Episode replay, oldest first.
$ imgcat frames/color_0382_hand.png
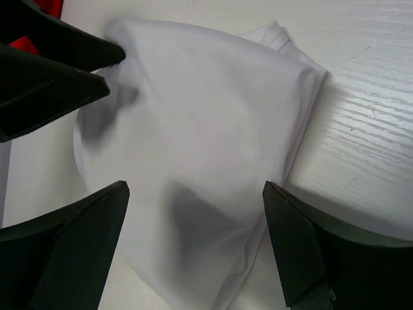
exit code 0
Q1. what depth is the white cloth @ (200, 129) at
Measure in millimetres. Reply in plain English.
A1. The white cloth @ (200, 129) appears at a camera distance of 182 millimetres.

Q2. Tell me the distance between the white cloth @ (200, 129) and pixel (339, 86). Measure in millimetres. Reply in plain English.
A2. The vector from the white cloth @ (200, 129) to pixel (339, 86) has a length of 91 millimetres.

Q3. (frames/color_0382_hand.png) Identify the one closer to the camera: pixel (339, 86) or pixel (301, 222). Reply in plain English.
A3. Of pixel (339, 86) and pixel (301, 222), nearest the camera position is pixel (301, 222).

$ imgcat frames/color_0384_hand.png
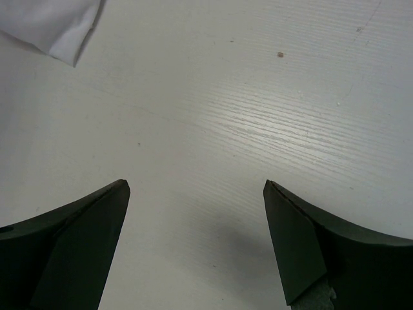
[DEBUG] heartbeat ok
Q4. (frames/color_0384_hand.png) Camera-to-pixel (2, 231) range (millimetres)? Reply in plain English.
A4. Relative to the camera, pixel (2, 231) sits at a depth of 73 millimetres.

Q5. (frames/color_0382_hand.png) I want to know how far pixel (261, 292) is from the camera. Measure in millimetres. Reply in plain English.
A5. Pixel (261, 292) is at a depth of 170 millimetres.

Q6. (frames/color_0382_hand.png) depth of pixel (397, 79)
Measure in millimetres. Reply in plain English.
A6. The depth of pixel (397, 79) is 121 millimetres.

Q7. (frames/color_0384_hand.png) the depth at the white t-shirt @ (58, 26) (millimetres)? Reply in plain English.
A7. The picture puts the white t-shirt @ (58, 26) at a depth of 335 millimetres.

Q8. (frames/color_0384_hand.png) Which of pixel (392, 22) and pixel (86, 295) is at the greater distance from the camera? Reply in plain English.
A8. Given pixel (392, 22) and pixel (86, 295), the farther one from the lens is pixel (392, 22).

